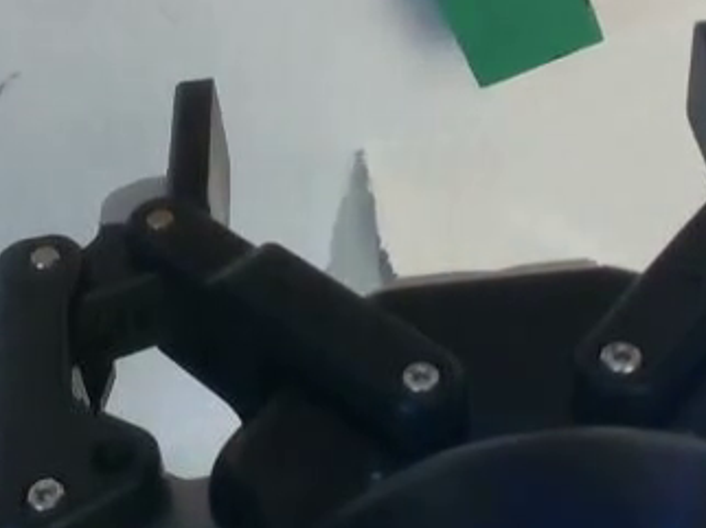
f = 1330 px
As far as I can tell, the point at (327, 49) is 54.8 cm from the camera.
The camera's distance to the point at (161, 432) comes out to 69.5 cm.
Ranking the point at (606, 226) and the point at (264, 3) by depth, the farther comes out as the point at (606, 226).
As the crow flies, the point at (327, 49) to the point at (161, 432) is 24.7 cm.
